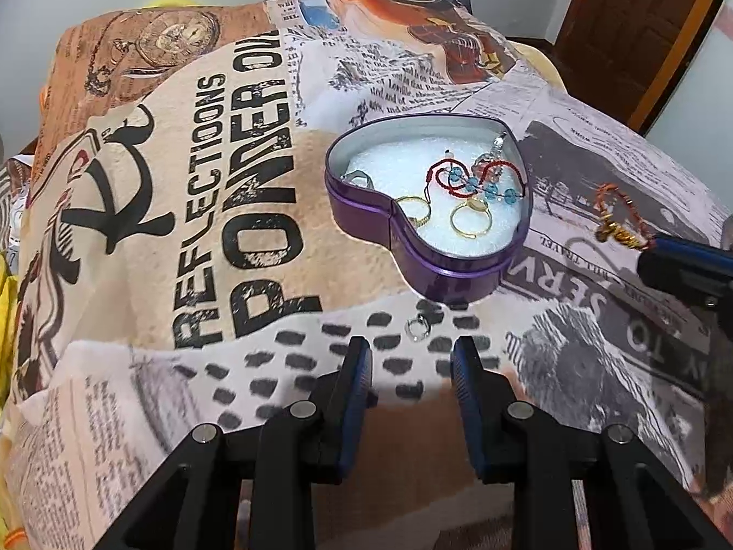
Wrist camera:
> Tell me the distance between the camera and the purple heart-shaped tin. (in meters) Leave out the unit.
0.144
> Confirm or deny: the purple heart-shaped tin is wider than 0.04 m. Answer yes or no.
yes
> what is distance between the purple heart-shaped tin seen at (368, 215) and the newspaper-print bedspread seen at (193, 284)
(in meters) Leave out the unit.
0.085
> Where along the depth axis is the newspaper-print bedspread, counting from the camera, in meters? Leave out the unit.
0.124
